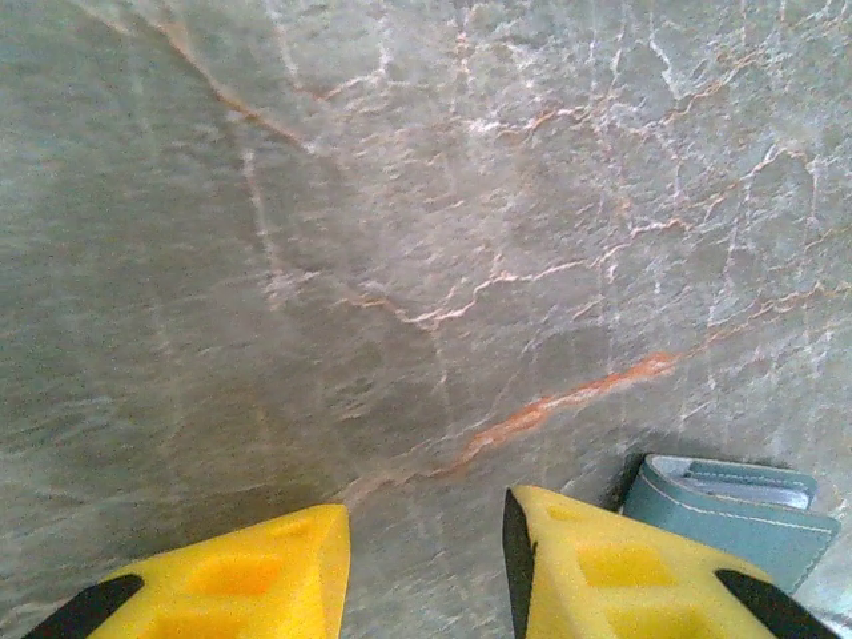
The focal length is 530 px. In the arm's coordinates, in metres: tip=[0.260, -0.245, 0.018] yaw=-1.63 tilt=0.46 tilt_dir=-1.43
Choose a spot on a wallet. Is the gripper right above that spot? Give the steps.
Wallet: pixel (750, 511)
Spot straight below the gripper: (408, 489)
Gap right in the picture ~ 0.077 m
Gap up in the picture ~ -0.019 m
Picture right, in the arm's axes = (cos(yaw), sin(yaw)) = (cos(-1.63), sin(-1.63)) = (-0.059, -0.998)
Picture up, in the arm's axes = (-sin(yaw), cos(yaw)) = (0.998, -0.059)
Move = gap right * picture right + gap up * picture up = 0.077 * (-0.059, -0.998) + (-0.019) * (0.998, -0.059) = (-0.024, -0.076) m
Target = tip + move = (0.260, -0.245) + (-0.024, -0.076) = (0.236, -0.321) m
Distance to move = sqrt((-0.024)**2 + (-0.076)**2) = 0.080 m
Lined up (within 0.02 m)? 0.080 >= 0.02, so no
